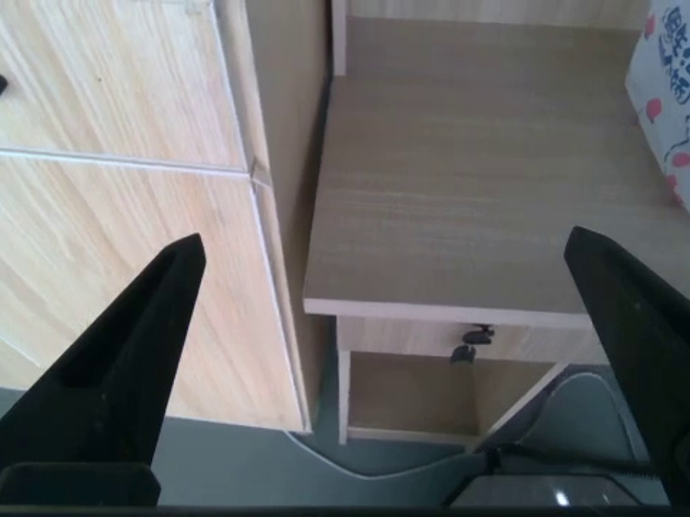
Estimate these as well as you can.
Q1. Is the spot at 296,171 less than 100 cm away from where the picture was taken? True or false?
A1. true

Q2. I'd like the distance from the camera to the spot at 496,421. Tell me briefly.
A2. The distance from the camera to the spot at 496,421 is 81.1 cm.

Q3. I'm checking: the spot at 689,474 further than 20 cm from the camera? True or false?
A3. false

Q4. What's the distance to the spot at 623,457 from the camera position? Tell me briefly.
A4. The spot at 623,457 is at a depth of 100.3 cm.

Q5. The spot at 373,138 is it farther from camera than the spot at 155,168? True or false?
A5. true

